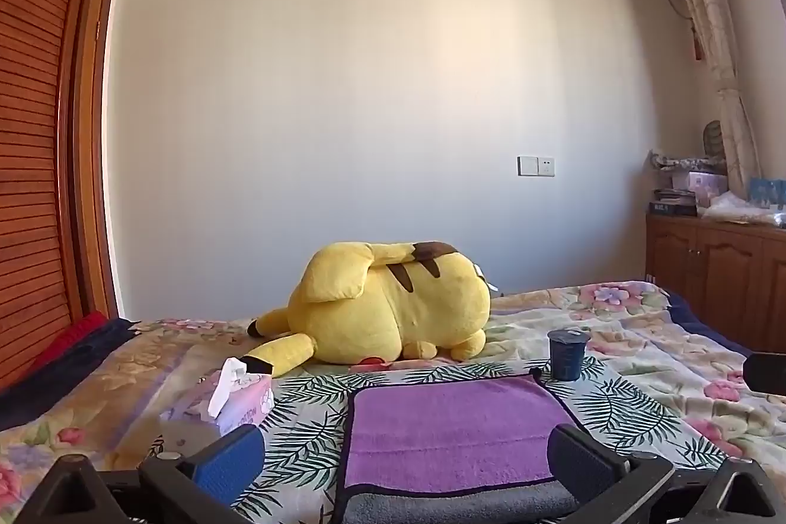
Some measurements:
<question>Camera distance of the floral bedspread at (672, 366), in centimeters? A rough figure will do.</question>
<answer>72 centimeters</answer>
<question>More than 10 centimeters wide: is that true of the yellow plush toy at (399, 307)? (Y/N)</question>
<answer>Y</answer>
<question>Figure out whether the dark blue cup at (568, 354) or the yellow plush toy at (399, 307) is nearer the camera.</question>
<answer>The dark blue cup</answer>
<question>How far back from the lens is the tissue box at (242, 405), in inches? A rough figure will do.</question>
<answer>20 inches</answer>
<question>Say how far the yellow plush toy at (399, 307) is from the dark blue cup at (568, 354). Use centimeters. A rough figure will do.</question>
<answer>32 centimeters</answer>
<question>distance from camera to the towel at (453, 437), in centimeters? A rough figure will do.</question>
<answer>50 centimeters</answer>
